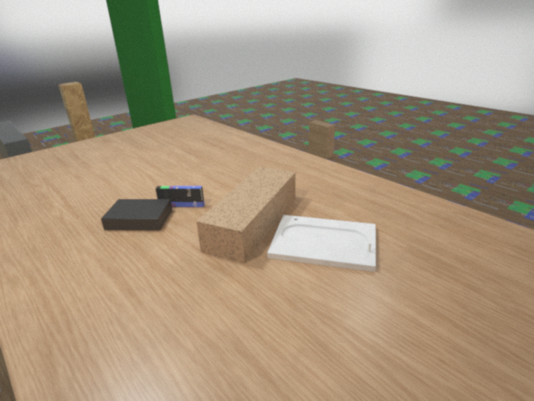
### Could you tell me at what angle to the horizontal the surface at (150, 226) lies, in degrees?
89

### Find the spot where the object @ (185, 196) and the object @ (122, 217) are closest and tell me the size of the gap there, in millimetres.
11

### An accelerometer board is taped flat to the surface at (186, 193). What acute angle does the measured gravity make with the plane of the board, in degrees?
0

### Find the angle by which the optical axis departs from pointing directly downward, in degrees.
62

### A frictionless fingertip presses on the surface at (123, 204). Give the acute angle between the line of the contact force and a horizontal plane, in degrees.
90

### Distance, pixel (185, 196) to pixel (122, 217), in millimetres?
111

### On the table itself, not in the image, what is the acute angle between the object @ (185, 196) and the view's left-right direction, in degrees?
4

